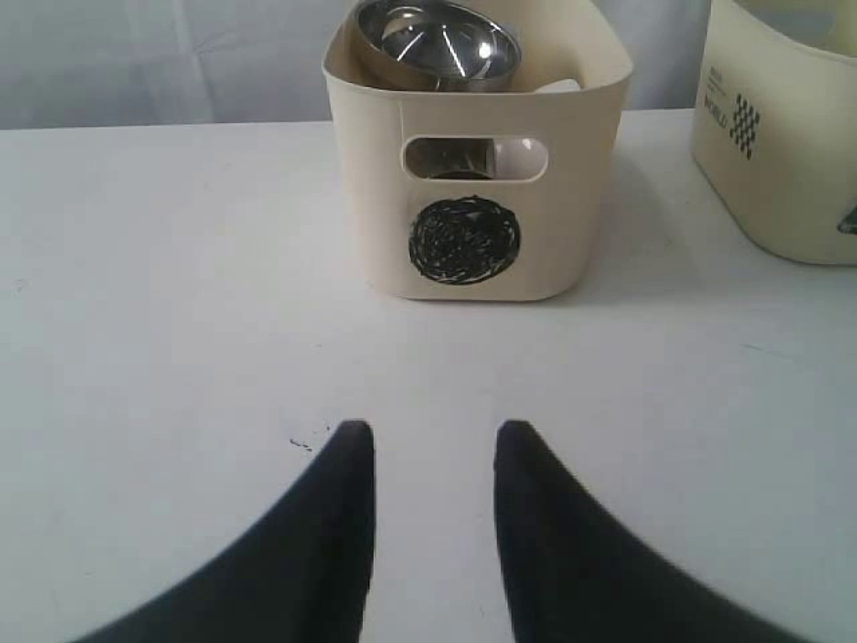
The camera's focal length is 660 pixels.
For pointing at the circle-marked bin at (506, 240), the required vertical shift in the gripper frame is down.
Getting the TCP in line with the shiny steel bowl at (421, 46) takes 5 millimetres to the left and 70 millimetres up.
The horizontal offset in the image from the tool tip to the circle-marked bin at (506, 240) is 45 millimetres to the right.
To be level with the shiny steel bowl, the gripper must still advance 410 millimetres.
